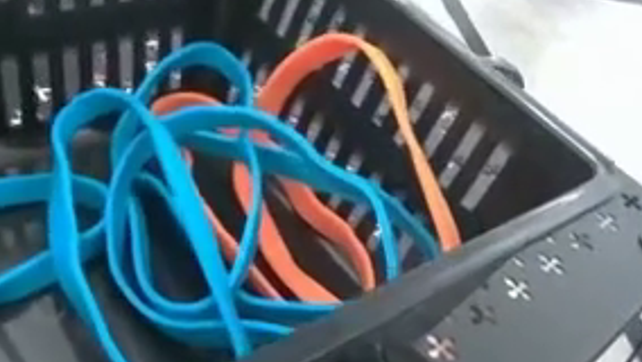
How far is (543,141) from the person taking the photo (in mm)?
229

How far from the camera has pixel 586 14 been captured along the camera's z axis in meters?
2.910

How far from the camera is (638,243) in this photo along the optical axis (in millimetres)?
205

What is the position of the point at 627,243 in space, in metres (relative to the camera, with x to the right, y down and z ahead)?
(0.086, 0.018, 0.204)

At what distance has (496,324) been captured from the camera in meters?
0.169

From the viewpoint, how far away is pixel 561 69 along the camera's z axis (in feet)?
8.306

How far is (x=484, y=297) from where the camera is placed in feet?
0.572

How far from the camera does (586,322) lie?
17.8 cm

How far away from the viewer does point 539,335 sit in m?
0.170

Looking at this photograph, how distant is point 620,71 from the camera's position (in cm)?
264.3
